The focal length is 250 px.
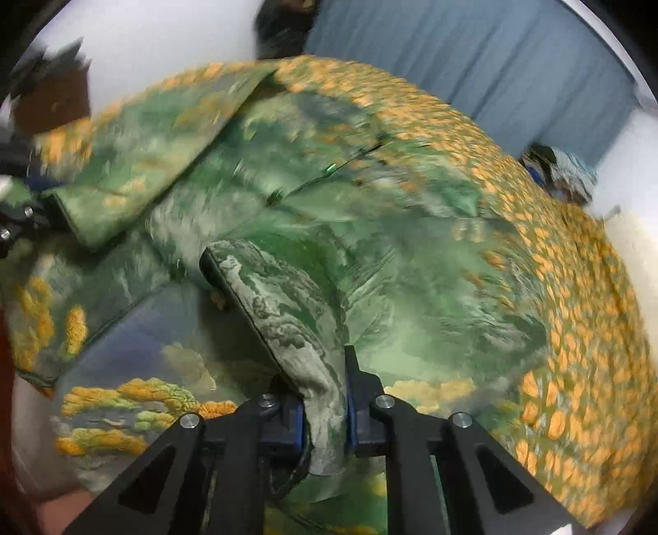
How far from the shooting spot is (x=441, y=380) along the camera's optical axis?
0.113 m

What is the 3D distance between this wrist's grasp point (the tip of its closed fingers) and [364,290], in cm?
4.1

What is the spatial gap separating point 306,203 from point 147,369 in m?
0.162

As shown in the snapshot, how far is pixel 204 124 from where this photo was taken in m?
0.185

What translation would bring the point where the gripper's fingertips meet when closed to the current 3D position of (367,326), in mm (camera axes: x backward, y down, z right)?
(4, -16, 21)

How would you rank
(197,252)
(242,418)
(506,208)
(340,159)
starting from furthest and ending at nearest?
(506,208)
(340,159)
(197,252)
(242,418)

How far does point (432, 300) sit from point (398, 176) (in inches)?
7.89

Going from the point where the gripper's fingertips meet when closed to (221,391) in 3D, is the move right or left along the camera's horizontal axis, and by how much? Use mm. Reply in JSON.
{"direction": "left", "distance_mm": 48}

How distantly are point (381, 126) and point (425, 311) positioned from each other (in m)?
0.375

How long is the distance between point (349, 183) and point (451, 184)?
8.12 inches

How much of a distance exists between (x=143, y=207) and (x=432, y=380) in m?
0.196

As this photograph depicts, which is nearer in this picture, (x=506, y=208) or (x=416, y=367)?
(x=416, y=367)

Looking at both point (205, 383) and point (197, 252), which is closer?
point (205, 383)

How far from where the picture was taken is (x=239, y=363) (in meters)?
0.113

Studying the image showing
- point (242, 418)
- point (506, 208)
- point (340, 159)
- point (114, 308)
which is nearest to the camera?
point (242, 418)

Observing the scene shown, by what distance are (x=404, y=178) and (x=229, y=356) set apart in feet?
0.932

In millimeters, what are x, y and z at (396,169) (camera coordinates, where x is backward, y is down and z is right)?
(-297, -151, 96)

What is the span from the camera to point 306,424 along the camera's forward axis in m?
0.076

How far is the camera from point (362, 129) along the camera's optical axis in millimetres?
342

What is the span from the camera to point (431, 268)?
164 mm

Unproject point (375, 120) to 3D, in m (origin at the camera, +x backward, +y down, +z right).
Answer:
(-0.367, -0.287, 0.091)

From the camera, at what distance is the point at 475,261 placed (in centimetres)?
18.7

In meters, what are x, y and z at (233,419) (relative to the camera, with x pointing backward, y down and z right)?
(-0.067, 0.042, -0.028)

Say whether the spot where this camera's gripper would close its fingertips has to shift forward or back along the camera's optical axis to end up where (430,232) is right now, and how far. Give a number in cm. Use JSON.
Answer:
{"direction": "forward", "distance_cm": 6.7}

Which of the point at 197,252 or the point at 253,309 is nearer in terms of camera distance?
the point at 253,309

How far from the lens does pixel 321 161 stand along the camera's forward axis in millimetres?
255

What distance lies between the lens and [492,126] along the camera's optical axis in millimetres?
1473
